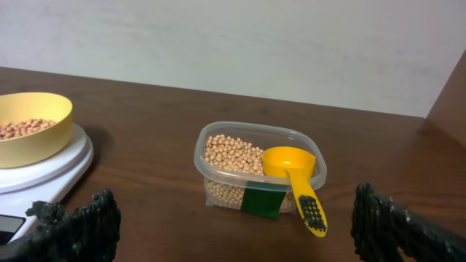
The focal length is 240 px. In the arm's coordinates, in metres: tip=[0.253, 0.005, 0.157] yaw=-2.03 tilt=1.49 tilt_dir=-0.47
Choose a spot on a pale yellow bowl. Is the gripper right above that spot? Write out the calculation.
Pale yellow bowl: pixel (26, 149)
Spot straight below the gripper: below the picture
Offset right in the picture ≈ -0.211 m
Offset up in the picture ≈ 0.140 m
Picture right, in the arm's axes = (cos(yaw), sin(yaw)) = (cos(-2.03), sin(-2.03)) = (-0.443, -0.896)
Picture up, in the arm's axes = (-sin(yaw), cos(yaw)) = (0.896, -0.443)
Move = offset right * picture right + offset up * picture up = -0.211 * (-0.443, -0.896) + 0.140 * (0.896, -0.443) = (0.219, 0.127) m
Target = tip + move = (0.253, 0.005) + (0.219, 0.127) = (0.472, 0.132) m
Length of the move = sqrt(0.219^2 + 0.127^2) = 0.253 m
Lined up (within 0.02 m)? 0.253 >= 0.02, so no
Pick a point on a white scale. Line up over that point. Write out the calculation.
White scale: pixel (41, 181)
Spot straight below the gripper: below the picture
Offset right in the picture ≈ -0.203 m
Offset up in the picture ≈ 0.135 m
Picture right, in the arm's axes = (cos(yaw), sin(yaw)) = (cos(-2.03), sin(-2.03)) = (-0.443, -0.896)
Picture up, in the arm's axes = (-sin(yaw), cos(yaw)) = (0.896, -0.443)
Move = offset right * picture right + offset up * picture up = -0.203 * (-0.443, -0.896) + 0.135 * (0.896, -0.443) = (0.211, 0.122) m
Target = tip + move = (0.253, 0.005) + (0.211, 0.122) = (0.464, 0.127) m
Length of the move = sqrt(0.211^2 + 0.122^2) = 0.244 m
Lined up before the move (within 0.02 m)? 0.244 >= 0.02, so no
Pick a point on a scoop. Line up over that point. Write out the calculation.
Scoop: pixel (288, 161)
Spot straight below the gripper: below the picture
Offset right in the picture ≈ 0.086 m
Offset up in the picture ≈ 0.185 m
Picture right, in the arm's axes = (cos(yaw), sin(yaw)) = (cos(-2.03), sin(-2.03)) = (-0.443, -0.896)
Picture up, in the arm's axes = (-sin(yaw), cos(yaw)) = (0.896, -0.443)
Move = offset right * picture right + offset up * picture up = 0.086 * (-0.443, -0.896) + 0.185 * (0.896, -0.443) = (0.128, -0.159) m
Target = tip + move = (0.253, 0.005) + (0.128, -0.159) = (0.381, -0.154) m
Length of the move = sqrt(0.128^2 + (-0.159)^2) = 0.204 m
Lined up before the move (within 0.02 m)? 0.204 >= 0.02, so no
